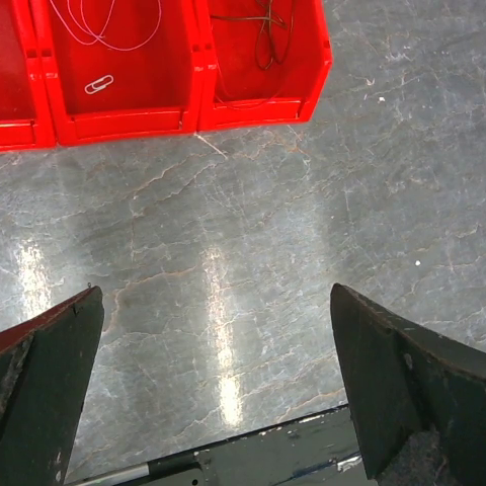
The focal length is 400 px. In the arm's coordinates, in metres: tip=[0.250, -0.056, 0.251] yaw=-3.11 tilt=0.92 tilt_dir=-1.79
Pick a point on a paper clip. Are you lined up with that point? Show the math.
Paper clip: pixel (98, 85)
Where the gripper would land if it went straight down: (139, 268)
Gap right in the image ≈ -0.038 m
Gap up in the image ≈ 0.168 m
Image right, in the arm's axes = (cos(yaw), sin(yaw)) = (cos(-3.11), sin(-3.11)) = (-1.000, -0.032)
Image up, in the arm's axes = (-sin(yaw), cos(yaw)) = (0.032, -1.000)
Move = gap right * image right + gap up * image up = -0.038 * (-1.000, -0.032) + 0.168 * (0.032, -1.000) = (0.043, -0.167) m
New position = tip + move = (0.250, -0.056) + (0.043, -0.167) = (0.293, -0.223) m
Length of the move = sqrt(0.043^2 + (-0.167)^2) = 0.172 m
Lined up (within 0.02 m)? 0.172 >= 0.02, so no
